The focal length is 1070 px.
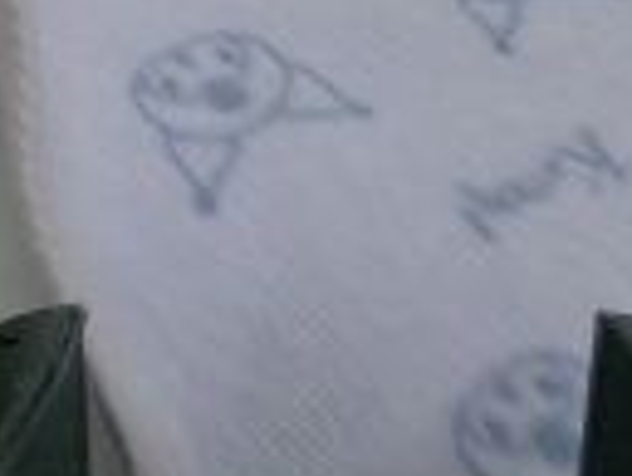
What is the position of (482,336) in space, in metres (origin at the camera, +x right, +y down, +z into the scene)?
(0.019, 0.011, 0.122)

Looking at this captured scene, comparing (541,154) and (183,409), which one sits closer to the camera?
(183,409)

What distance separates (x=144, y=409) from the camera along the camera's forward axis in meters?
0.101

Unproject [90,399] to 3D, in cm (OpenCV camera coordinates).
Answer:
(-2.1, 1.5, 9.9)

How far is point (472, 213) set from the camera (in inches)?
5.52

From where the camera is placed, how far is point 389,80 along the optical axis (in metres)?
0.153

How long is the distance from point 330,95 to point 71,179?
39 mm

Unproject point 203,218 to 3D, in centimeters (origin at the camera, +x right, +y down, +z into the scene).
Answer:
(-1.4, -0.2, 13.0)

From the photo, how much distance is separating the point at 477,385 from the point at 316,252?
0.026 meters

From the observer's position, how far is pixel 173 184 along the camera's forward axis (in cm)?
13.3

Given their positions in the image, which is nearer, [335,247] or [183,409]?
[183,409]

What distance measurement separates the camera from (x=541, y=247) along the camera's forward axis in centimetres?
13.9

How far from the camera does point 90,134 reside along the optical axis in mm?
134

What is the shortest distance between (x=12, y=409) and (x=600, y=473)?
2.03 inches

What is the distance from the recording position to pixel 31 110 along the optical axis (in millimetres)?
129

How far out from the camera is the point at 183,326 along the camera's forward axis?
11.4 cm

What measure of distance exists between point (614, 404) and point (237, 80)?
74 mm

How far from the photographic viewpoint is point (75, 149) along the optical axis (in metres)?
0.132

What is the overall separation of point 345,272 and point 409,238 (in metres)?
0.011

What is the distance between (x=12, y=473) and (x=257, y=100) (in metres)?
0.085
